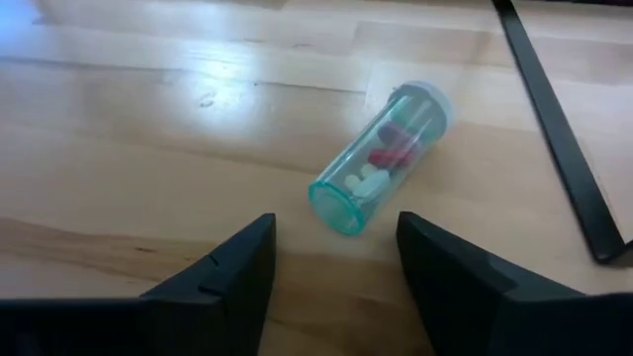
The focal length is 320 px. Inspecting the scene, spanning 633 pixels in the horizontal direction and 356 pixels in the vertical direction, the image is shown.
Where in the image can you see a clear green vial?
(379, 170)

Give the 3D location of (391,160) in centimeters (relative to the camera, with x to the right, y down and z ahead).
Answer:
(2.5, -0.5, 10.6)

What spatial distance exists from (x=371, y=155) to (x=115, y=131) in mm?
113

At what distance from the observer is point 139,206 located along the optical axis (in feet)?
0.381

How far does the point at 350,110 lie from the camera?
0.142m

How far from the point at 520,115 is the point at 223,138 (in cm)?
12.7

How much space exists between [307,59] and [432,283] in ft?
0.412

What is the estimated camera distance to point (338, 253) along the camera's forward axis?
10.3 centimetres

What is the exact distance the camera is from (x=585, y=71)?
0.491 ft

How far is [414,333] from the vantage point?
0.288ft

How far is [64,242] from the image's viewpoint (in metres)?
0.108

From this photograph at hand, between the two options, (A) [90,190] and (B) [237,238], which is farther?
(A) [90,190]

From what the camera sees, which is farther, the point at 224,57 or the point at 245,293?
the point at 224,57

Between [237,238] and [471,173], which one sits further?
[471,173]

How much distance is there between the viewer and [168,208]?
115mm

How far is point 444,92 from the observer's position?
146 millimetres

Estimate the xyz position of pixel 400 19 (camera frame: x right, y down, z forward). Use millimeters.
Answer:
(50, -91, 187)

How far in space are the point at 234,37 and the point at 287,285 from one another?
14.6 cm
